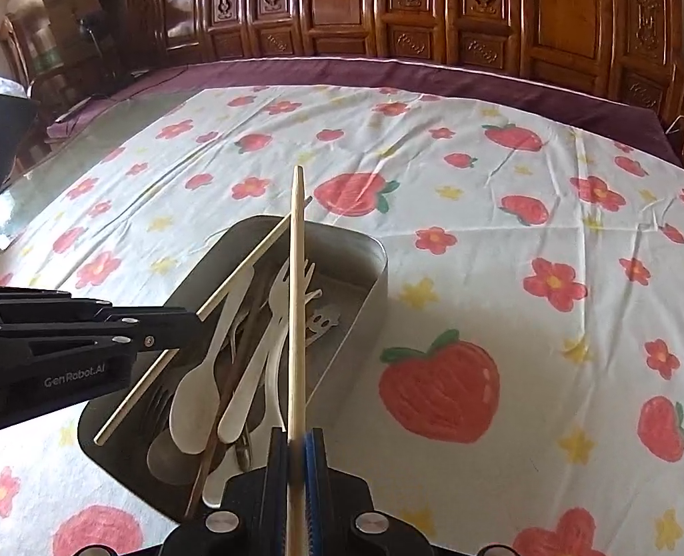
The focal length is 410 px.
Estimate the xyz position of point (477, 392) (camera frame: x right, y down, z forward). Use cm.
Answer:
(8.7, 6.9, 24.3)

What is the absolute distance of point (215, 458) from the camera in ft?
0.67

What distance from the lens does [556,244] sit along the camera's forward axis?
334 millimetres

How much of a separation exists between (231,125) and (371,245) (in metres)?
0.41

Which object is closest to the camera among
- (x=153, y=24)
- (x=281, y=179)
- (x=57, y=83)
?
(x=281, y=179)

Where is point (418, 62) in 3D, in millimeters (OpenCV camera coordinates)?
(239, -650, 1098)

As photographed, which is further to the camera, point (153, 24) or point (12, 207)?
point (153, 24)

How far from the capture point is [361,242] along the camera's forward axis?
0.899 ft

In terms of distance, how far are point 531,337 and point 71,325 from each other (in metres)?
0.28

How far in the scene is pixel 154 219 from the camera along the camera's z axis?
1.380ft

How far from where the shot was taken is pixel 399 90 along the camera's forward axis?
1.985 ft

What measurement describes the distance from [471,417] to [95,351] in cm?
20.7

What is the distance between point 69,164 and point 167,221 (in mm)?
403

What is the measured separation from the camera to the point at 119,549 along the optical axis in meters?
0.18

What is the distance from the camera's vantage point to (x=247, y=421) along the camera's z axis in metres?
0.22

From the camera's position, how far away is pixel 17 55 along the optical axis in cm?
122.1

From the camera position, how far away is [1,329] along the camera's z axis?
0.330 ft

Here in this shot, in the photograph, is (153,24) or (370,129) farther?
(153,24)

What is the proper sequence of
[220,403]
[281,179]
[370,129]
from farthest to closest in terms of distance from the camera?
[370,129], [281,179], [220,403]

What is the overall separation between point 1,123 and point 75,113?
158.7 centimetres

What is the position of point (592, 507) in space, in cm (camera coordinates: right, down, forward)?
(15.2, 12.4, 18.0)

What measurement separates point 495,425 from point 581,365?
0.08m

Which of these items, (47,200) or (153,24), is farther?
(153,24)
